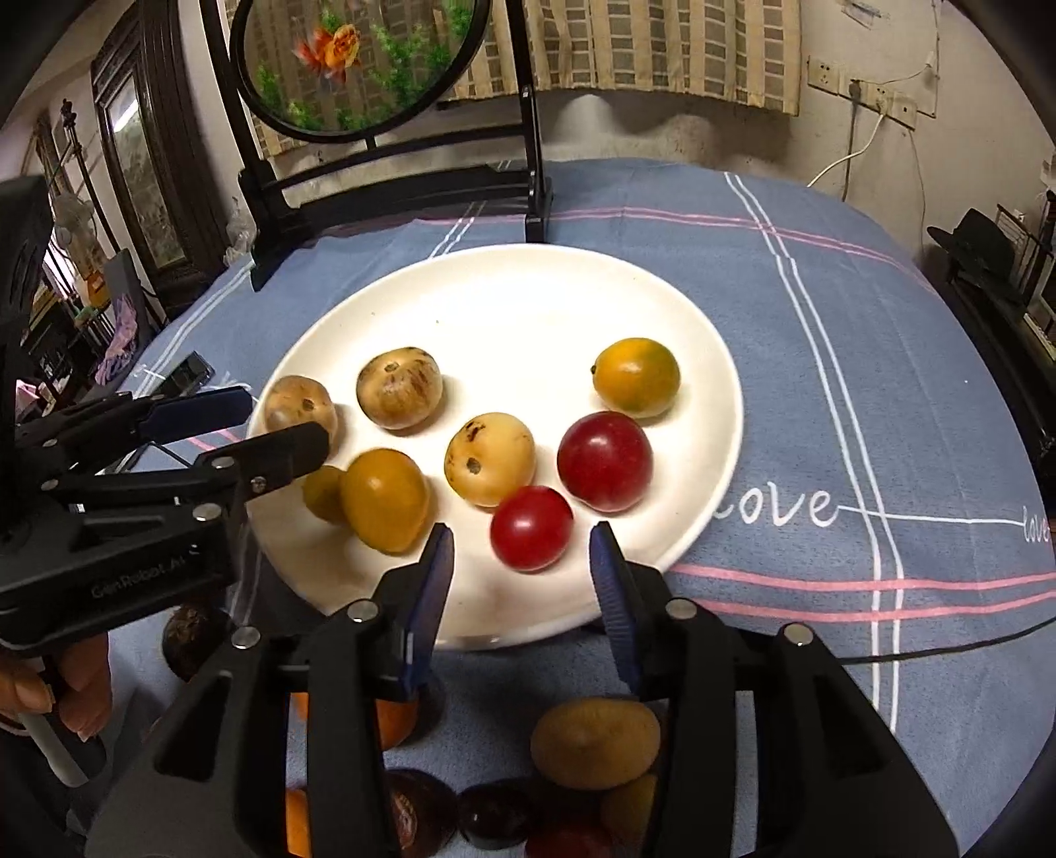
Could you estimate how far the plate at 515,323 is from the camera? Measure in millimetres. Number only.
252
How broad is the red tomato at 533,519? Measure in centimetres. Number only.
3.2
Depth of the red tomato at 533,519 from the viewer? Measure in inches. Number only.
5.4
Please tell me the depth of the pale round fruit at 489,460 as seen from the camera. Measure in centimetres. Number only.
15.2
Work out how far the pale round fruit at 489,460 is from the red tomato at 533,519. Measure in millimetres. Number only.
29
